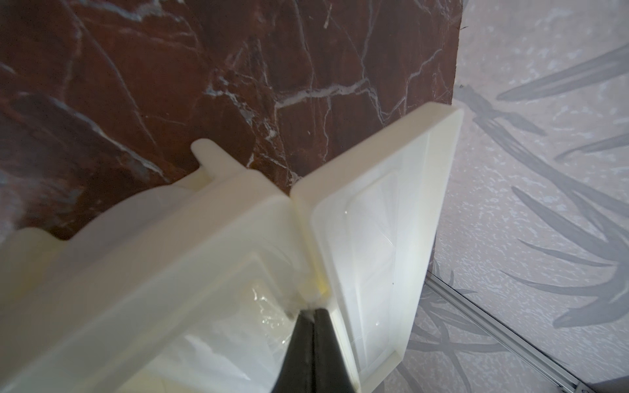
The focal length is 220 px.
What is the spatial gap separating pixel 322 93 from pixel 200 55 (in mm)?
77

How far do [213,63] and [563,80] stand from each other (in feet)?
1.009

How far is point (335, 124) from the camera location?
17.0cm

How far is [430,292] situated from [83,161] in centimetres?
83.6

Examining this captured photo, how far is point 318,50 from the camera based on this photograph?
13.5cm

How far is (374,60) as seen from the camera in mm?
167

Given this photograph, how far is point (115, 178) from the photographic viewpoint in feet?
0.326

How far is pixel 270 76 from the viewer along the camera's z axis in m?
0.124

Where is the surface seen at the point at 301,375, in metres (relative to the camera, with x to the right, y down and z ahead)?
(-0.003, 0.047, 0.062)

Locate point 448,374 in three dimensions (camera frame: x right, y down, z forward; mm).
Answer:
(364, 451, 591)

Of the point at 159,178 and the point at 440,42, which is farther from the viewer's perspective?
the point at 440,42

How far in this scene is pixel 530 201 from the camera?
12.39 inches

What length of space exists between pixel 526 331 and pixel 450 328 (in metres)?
0.167

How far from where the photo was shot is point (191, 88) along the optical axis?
10.3cm

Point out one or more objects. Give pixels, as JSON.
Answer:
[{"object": "plastic wrap", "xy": [269, 314]}]

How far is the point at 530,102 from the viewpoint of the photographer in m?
0.239

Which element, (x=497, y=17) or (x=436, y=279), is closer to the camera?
(x=497, y=17)

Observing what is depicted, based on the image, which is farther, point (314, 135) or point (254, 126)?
point (314, 135)
